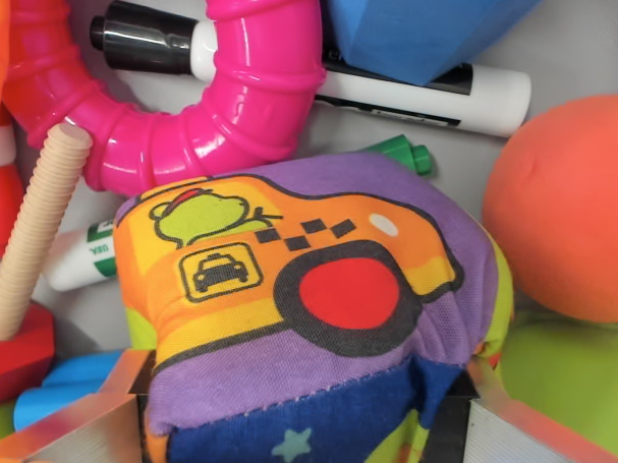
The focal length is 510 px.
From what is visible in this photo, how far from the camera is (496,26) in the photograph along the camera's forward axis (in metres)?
0.12

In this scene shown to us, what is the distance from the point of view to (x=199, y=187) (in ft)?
0.36

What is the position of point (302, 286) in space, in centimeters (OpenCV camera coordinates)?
(-0.1, 0.9, 8.6)

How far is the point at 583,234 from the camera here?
0.12m

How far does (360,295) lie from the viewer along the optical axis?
8.5 cm

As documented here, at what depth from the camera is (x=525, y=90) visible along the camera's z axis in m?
0.14

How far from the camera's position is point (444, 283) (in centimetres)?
9.1

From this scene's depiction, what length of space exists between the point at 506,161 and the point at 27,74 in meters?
0.13

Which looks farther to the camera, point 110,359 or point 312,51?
point 110,359

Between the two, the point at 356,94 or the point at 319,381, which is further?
the point at 356,94

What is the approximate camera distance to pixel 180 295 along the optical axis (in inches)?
3.34

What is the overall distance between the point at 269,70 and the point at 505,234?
73 mm

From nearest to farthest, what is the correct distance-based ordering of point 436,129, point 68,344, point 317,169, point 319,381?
point 319,381 → point 317,169 → point 436,129 → point 68,344

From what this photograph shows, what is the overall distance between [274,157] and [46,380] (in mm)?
106

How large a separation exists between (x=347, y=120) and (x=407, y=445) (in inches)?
3.91

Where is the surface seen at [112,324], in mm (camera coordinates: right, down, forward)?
(-68, 32, 181)

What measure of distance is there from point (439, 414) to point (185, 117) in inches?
3.76

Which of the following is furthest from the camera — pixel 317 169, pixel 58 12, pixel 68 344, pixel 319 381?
pixel 68 344

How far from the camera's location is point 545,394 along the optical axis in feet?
0.47

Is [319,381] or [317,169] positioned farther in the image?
[317,169]

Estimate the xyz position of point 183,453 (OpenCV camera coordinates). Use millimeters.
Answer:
(-17, 30, 71)

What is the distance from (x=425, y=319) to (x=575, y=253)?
5.7 centimetres

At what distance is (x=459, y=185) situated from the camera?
0.16 metres
